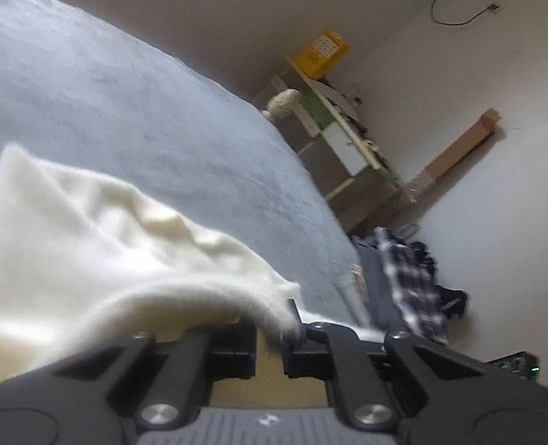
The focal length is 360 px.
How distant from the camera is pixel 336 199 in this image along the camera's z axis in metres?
1.681

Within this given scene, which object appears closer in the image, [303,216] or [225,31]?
[303,216]

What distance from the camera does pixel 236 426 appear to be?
0.060 meters

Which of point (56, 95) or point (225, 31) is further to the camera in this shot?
point (225, 31)

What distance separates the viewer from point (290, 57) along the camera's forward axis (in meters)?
1.845

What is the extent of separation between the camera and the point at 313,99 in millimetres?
1765

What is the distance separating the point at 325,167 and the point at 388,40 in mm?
1130

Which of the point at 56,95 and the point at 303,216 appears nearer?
the point at 56,95

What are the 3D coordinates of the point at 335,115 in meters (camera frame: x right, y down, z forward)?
(0.295, -0.513, 1.668)

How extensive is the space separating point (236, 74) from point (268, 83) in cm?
20.4

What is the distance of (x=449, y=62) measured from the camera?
1.868 metres

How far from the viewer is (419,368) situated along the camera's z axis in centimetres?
7.6

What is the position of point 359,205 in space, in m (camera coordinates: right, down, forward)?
(0.447, -0.092, 1.873)

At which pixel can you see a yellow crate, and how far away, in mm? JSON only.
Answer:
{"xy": [322, 53], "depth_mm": 1758}

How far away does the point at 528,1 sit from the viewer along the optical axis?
1606mm

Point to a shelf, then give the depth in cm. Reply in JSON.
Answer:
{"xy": [337, 126], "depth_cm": 167.3}

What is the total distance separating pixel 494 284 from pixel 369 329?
1.323 m

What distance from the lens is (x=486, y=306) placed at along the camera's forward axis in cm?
162.0

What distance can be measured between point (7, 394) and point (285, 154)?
1.086 meters

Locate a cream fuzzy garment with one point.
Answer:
(80, 232)

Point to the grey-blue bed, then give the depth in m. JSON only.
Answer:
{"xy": [148, 87], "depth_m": 0.662}
